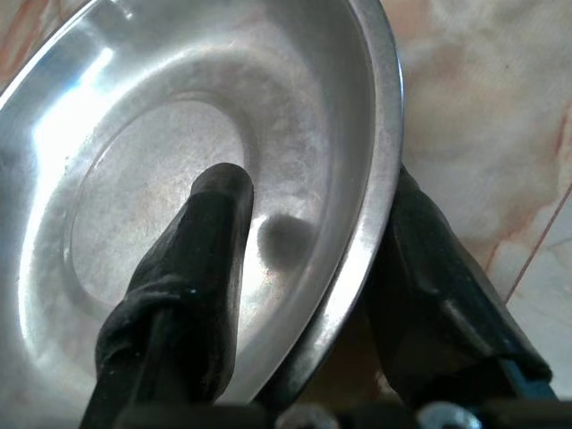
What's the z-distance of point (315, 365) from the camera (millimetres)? I'd estimate 62mm.
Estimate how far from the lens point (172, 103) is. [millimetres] 162mm or so.
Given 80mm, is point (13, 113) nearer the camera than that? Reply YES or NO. NO
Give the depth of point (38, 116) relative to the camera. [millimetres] Roughly 179mm.
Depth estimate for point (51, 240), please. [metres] It's 0.167m away.
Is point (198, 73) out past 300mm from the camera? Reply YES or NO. NO
